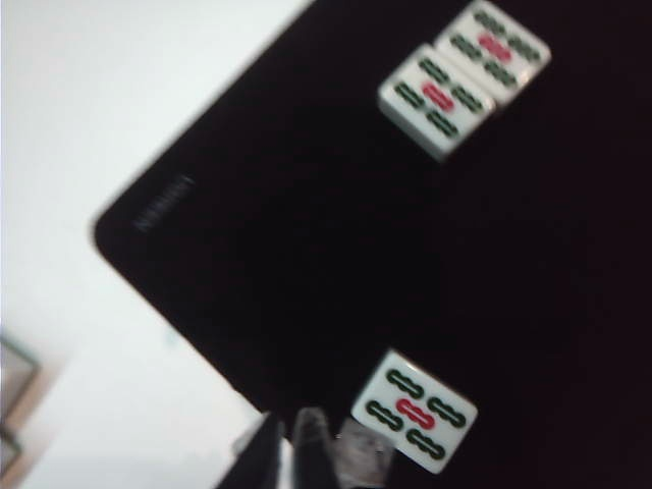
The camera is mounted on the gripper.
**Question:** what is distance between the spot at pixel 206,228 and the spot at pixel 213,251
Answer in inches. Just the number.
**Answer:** 0.5

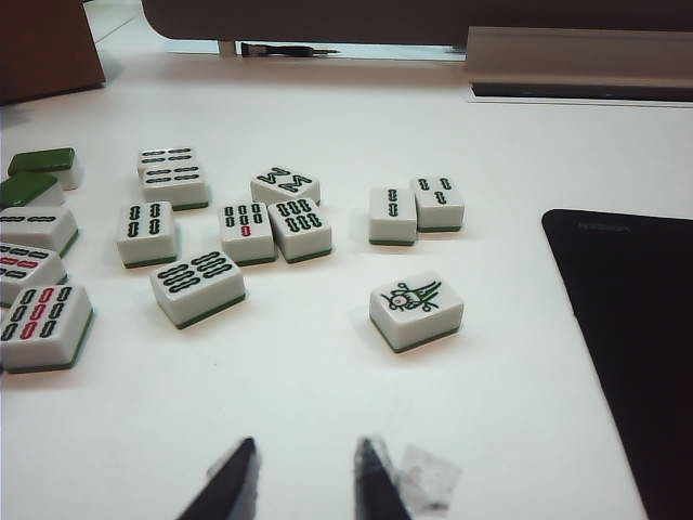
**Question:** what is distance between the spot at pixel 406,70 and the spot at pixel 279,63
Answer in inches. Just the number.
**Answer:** 6.7

